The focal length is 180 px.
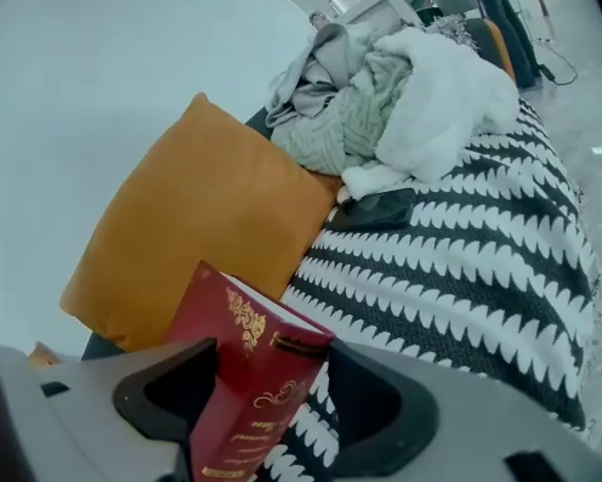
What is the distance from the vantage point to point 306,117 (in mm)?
378

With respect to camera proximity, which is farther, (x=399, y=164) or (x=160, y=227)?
(x=399, y=164)

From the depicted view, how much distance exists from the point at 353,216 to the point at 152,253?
34.1cm

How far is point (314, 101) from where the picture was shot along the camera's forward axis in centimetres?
35.3

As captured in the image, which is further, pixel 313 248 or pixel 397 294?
pixel 313 248

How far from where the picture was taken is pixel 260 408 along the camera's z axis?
0.06 metres

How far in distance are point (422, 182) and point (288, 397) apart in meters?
0.33

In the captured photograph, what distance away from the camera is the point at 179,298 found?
0.24m

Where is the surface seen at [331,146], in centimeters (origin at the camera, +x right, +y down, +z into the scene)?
(6.4, -18.6, 34.4)

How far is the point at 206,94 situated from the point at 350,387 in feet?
2.31

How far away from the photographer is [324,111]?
34.3 centimetres

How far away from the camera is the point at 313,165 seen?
0.39 meters

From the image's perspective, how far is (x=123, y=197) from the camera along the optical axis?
0.22m

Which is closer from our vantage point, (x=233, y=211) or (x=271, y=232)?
(x=233, y=211)

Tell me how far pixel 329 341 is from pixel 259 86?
76.5cm

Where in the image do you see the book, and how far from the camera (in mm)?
(251, 387), 63 mm

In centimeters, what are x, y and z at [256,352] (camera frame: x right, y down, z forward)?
(-1.8, 4.7, 6.8)

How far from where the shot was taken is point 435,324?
154 mm
